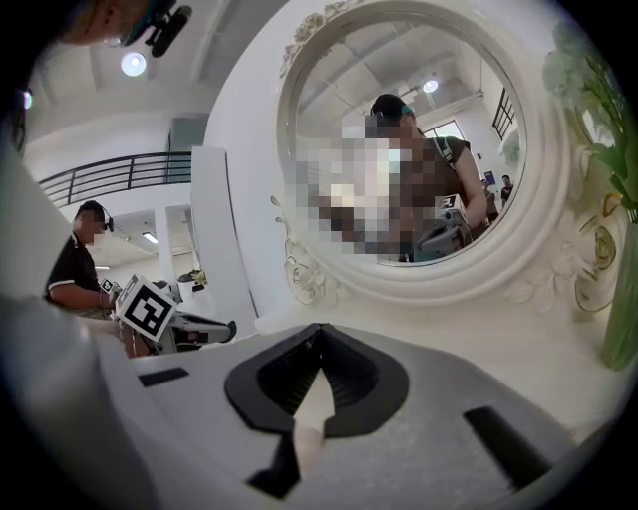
The real-world distance between the spot at pixel (274, 327) and the spot at pixel (243, 178) is approximately 72.1 cm.
distance from the spot at pixel (231, 126) to the spot at pixel (387, 324) is roughly 136.5 cm
The direct distance between the spot at pixel (299, 217) and the spot at pixel (401, 333) works out to 29.5 cm.
Of the spot at pixel (231, 126) and the spot at pixel (299, 217), nearest the camera position is the spot at pixel (299, 217).
The spot at pixel (401, 333) sits 20.4 cm from the camera.
Taking the spot at pixel (274, 327) as the reference, the spot at pixel (243, 178) is farther away by 35.9 cm.
